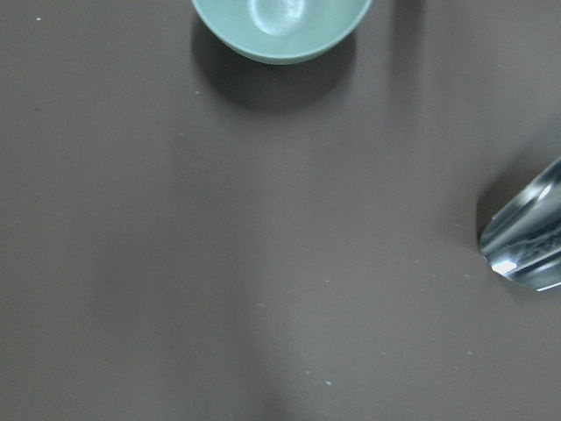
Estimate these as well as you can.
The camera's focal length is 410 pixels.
Depth estimate for the point at (186, 338), please. -> About 0.327 m
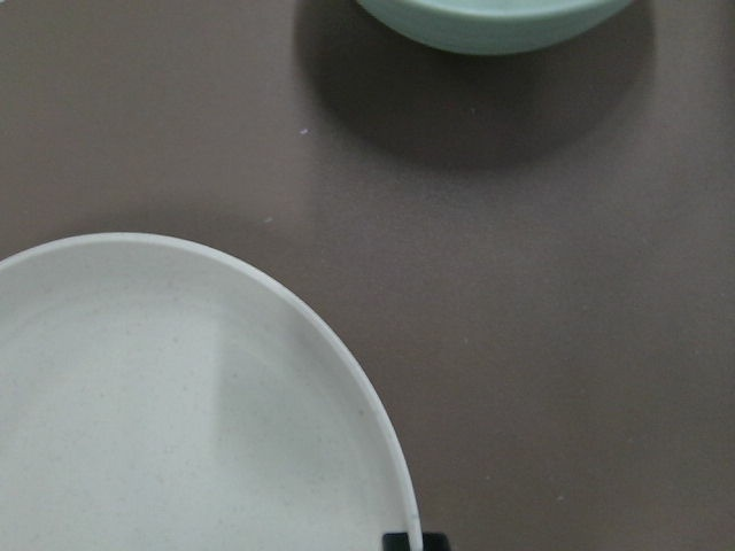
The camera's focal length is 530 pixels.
Depth estimate for the point at (284, 375), please. -> About 0.182 m
